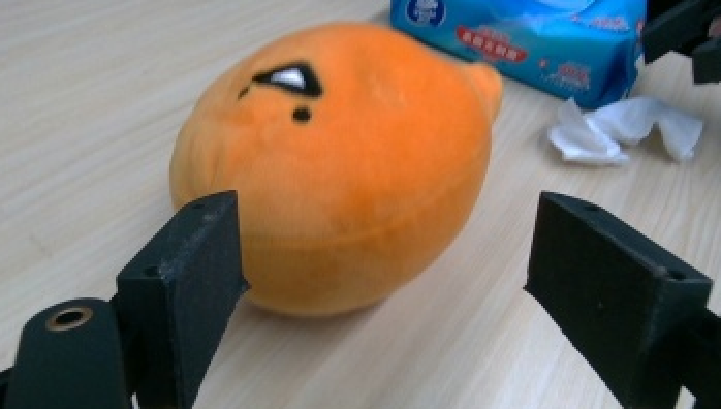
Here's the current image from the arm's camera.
Question: So how far is point (573,319) from point (226,3)? [centimeters]
Answer: 41.2 cm

Question: camera to point (573,319) distance pls
[centimeters]
Answer: 8.8 cm

Question: Depth comparison between point (352,180) and point (118,170): which is farther?
Answer: point (118,170)

Question: how far is it point (118,170) to point (232,215)
[centimeters]
Answer: 19.3 cm

Question: Give an estimate of the distance between point (693,284) and point (310,209). [centimeters]
Answer: 9.5 cm

